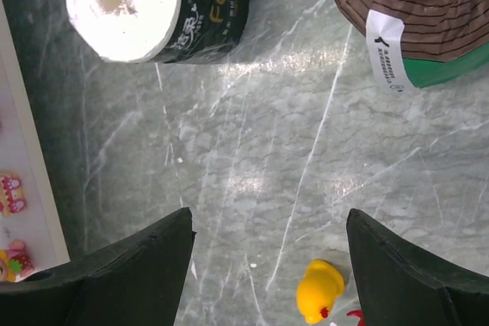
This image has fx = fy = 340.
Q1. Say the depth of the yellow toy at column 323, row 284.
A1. About 30.7 centimetres from the camera.

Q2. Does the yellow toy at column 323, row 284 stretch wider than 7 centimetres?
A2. no

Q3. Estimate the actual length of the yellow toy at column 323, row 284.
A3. That's around 5.3 centimetres.

